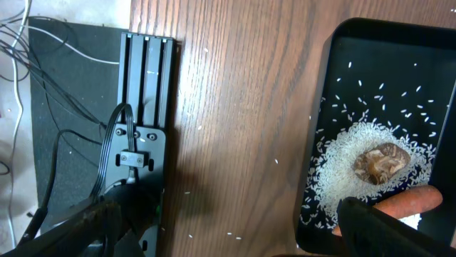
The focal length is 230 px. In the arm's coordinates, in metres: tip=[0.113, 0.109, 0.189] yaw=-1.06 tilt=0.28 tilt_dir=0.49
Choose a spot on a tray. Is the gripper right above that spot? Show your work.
Tray: pixel (397, 56)
Going straight down, the gripper lands at: (228, 127)
Offset right in the picture ~ 0.199 m
Offset up in the picture ~ 0.090 m
Picture right, in the arm's axes = (cos(yaw), sin(yaw)) = (cos(-1.06), sin(-1.06)) = (0.489, -0.872)
Picture up, in the arm's axes = (-sin(yaw), cos(yaw)) = (0.872, 0.489)
Move = offset right * picture right + offset up * picture up = 0.199 * (0.489, -0.872) + 0.090 * (0.872, 0.489) = (0.176, -0.130) m
Goal = tip + move = (0.113, 0.109) + (0.176, -0.130) = (0.289, -0.021) m
Length of the move = sqrt(0.176**2 + (-0.130)**2) = 0.219 m
Lined up (within 0.02 m)? 0.219 >= 0.02, so no
